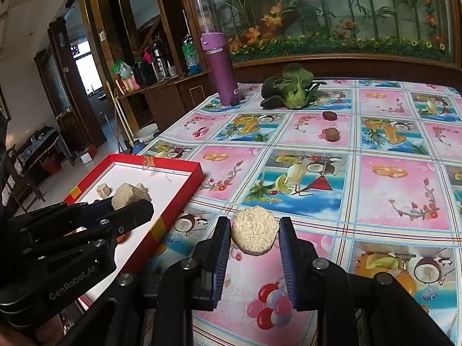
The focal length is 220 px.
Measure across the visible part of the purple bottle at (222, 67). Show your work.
Real size ≈ 6.0 cm
Edge pixels: (210, 71), (232, 65)
Size in pixels = √((232 − 210)² + (71 − 65)²) = 23 px
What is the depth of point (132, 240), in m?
0.240
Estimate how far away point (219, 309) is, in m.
0.162
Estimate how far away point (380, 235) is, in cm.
18.8
